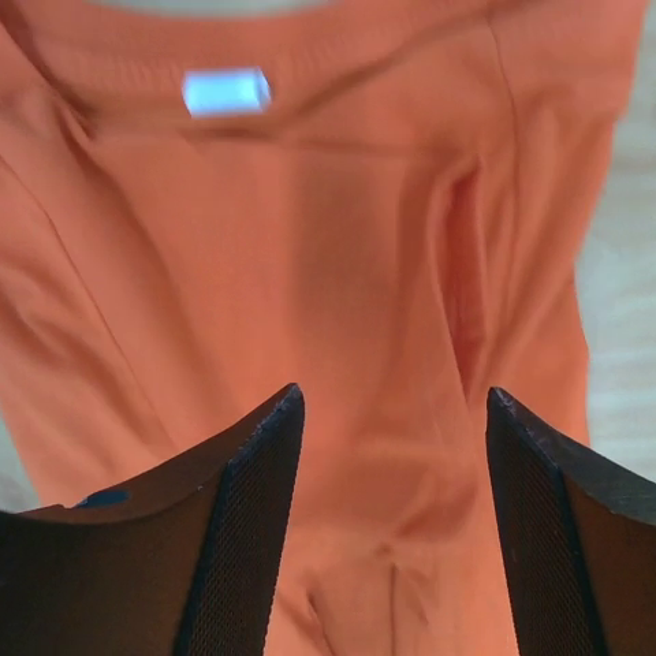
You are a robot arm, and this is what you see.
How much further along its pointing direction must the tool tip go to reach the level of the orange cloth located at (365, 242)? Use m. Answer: 0.074 m
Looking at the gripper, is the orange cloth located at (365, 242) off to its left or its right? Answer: left
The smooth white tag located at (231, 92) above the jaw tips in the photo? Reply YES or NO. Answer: YES
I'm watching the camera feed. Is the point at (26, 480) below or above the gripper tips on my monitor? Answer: below
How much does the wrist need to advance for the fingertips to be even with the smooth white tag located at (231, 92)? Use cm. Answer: 9.1 cm
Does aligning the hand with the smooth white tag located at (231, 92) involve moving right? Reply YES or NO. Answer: NO
